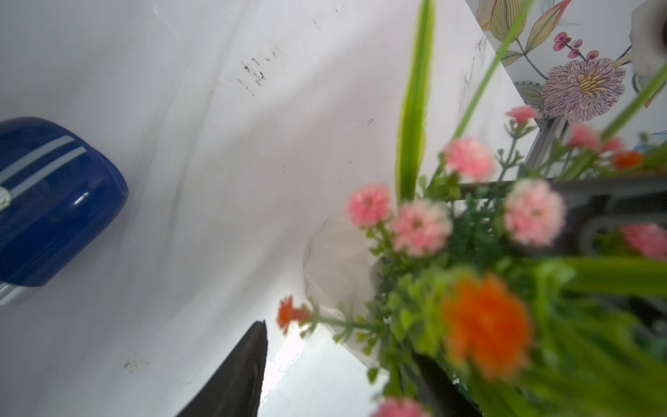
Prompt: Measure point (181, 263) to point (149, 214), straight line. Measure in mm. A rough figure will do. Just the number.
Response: 32

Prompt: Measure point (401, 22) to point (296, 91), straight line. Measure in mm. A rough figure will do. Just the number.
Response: 144

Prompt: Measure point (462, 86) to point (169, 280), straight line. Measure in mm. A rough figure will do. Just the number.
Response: 323

